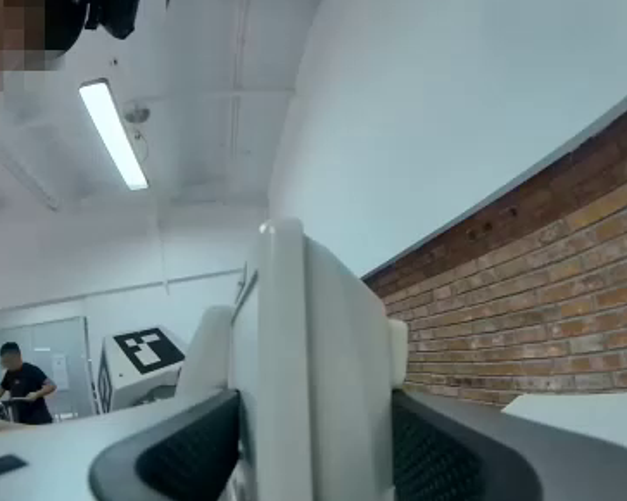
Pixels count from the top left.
(1) In three-dimensional space, how far apart are the point at (392, 149) and the point at (401, 470)?
Solution: 46.3 inches
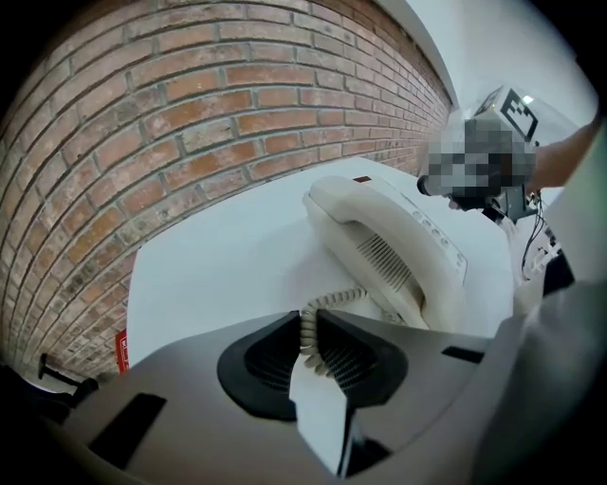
(2) In three-dimensional space, how far apart are the point at (342, 163) and the point at (285, 239)?
Solution: 15.9 inches
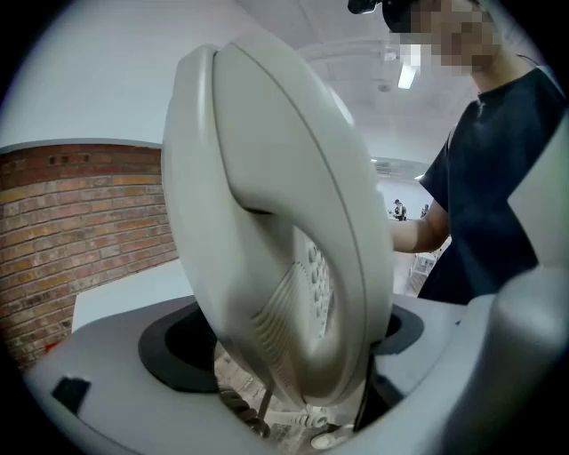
(3) In three-dimensional space, how far apart are the point at (343, 224) and the point at (213, 203)?
Solution: 1.8 inches
